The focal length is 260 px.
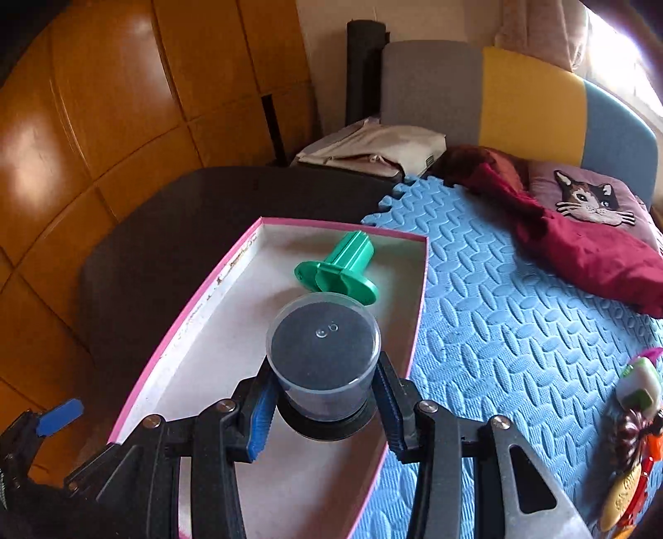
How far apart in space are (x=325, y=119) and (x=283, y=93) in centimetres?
32.2

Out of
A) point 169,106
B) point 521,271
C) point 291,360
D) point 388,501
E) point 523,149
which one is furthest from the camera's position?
point 169,106

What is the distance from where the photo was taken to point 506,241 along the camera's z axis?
0.248 meters

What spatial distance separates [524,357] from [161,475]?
0.242 metres

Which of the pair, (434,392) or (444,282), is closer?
(434,392)

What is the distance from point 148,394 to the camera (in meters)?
0.167

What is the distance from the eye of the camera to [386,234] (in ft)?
0.764

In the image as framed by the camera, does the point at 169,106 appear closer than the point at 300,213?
No

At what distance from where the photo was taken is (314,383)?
0.282 feet

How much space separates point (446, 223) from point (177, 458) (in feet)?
1.066

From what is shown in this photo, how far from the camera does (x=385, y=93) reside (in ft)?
2.344

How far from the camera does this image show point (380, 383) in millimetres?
94

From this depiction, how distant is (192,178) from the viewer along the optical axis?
641mm

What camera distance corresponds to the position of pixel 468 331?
0.613 feet

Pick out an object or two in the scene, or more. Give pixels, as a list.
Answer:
- clear jar (323, 353)

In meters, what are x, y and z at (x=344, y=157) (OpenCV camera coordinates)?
(0.044, -0.299, 0.521)

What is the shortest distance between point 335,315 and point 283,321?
21mm

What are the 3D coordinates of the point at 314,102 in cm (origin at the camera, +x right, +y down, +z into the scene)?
(-6.1, -101.4, 110.5)
